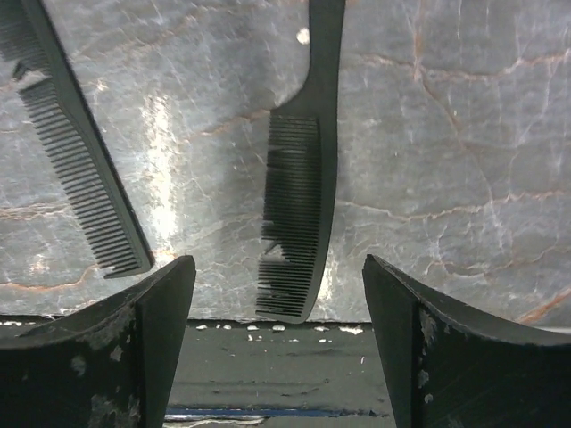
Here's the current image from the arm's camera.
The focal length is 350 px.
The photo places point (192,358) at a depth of 204 millimetres.
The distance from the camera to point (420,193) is 183 millimetres.
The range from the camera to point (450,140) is 176 millimetres.
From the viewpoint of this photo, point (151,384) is 99 millimetres away.
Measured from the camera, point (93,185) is 175 millimetres away.
